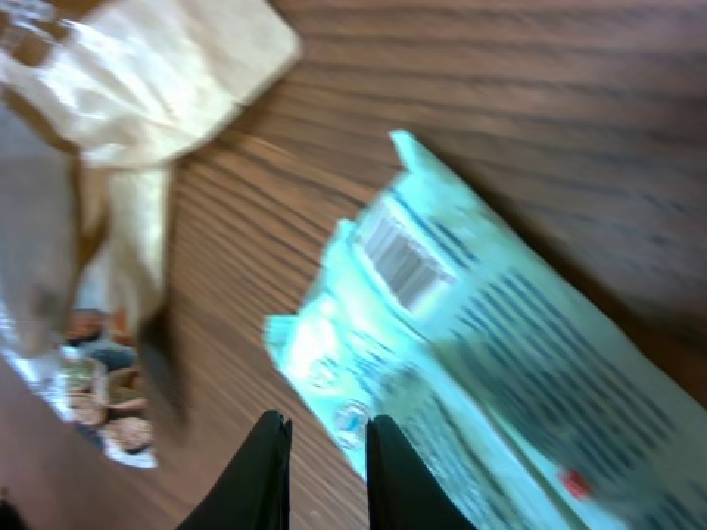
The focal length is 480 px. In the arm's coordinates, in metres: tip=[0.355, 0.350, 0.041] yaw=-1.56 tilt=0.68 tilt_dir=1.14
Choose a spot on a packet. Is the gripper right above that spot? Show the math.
Packet: pixel (442, 336)
Spot straight below the gripper: (408, 391)
Gap right in the picture ≈ 0.007 m
Gap up in the picture ≈ 0.015 m
Picture right, in the arm's axes = (cos(yaw), sin(yaw)) = (cos(-1.56), sin(-1.56)) = (0.011, -1.000)
Picture up, in the arm's axes = (-sin(yaw), cos(yaw)) = (1.000, 0.011)
Move = gap right · picture right + gap up · picture up = 0.007 · (0.011, -1.000) + 0.015 · (1.000, 0.011) = (0.015, -0.007) m
New position = tip + move = (0.355, 0.350) + (0.015, -0.007) = (0.370, 0.343) m
Length of the move = √(0.015² + (-0.007)²) = 0.017 m
Lined up (within 0.02 m)? 0.017 < 0.02, so yes
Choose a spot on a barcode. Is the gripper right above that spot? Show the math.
Barcode: pixel (410, 271)
Spot straight below the gripper: (408, 391)
Gap right in the picture ≈ -0.003 m
Gap up in the picture ≈ 0.029 m
Picture right, in the arm's axes = (cos(yaw), sin(yaw)) = (cos(-1.56), sin(-1.56)) = (0.011, -1.000)
Picture up, in the arm's axes = (-sin(yaw), cos(yaw)) = (1.000, 0.011)
Move = gap right · picture right + gap up · picture up = -0.003 · (0.011, -1.000) + 0.029 · (1.000, 0.011) = (0.029, 0.003) m
New position = tip + move = (0.355, 0.350) + (0.029, 0.003) = (0.384, 0.353) m
Length of the move = √(0.029² + 0.003²) = 0.029 m
Lined up (within 0.02 m)? 0.029 ≥ 0.02, so no
